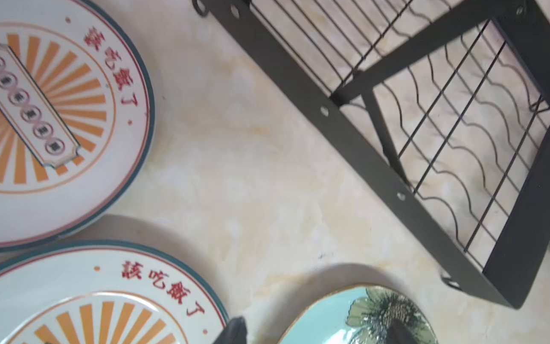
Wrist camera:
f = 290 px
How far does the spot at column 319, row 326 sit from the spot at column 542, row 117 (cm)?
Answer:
40.9 cm
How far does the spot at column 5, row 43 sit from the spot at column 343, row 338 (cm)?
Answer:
34.6 cm
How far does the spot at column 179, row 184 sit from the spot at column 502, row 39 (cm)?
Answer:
43.5 cm
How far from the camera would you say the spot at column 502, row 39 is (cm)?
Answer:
34.7 cm
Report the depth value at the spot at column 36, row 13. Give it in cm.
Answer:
23.1 cm
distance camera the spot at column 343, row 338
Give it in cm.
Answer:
26.7 cm
